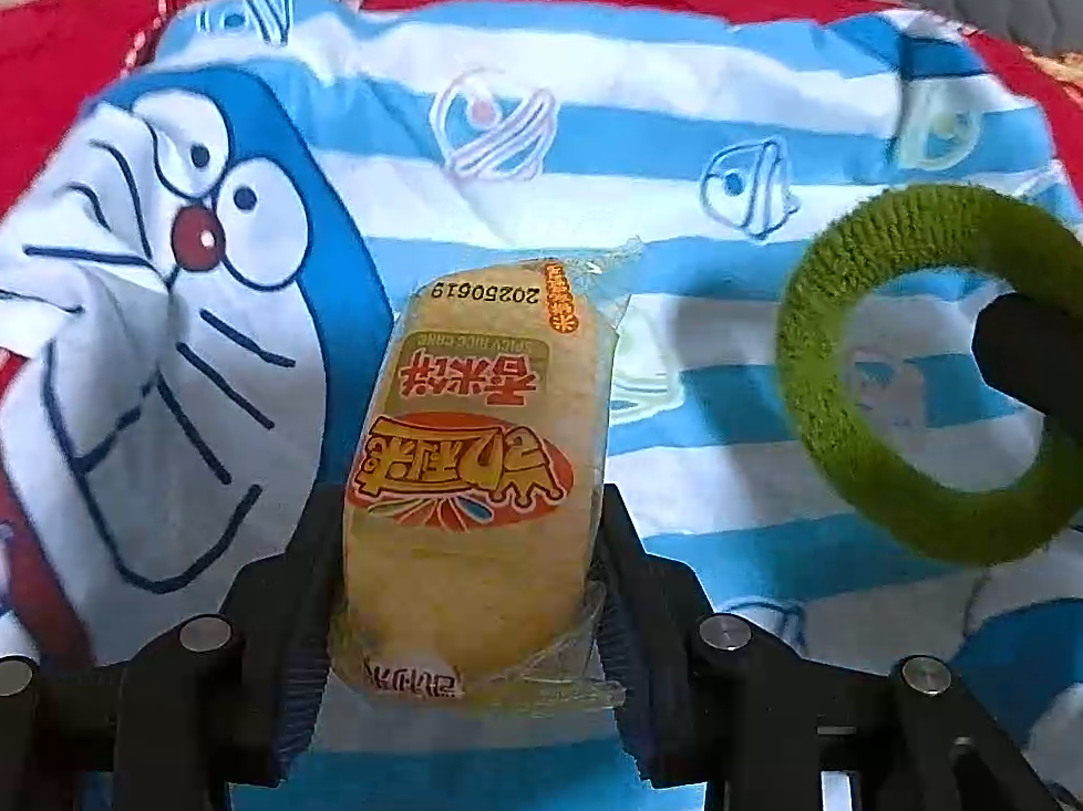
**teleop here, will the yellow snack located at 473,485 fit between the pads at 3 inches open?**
Yes

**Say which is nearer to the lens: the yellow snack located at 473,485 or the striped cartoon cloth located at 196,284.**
The yellow snack

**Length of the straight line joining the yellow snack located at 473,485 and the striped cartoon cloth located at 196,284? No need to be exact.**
11 centimetres

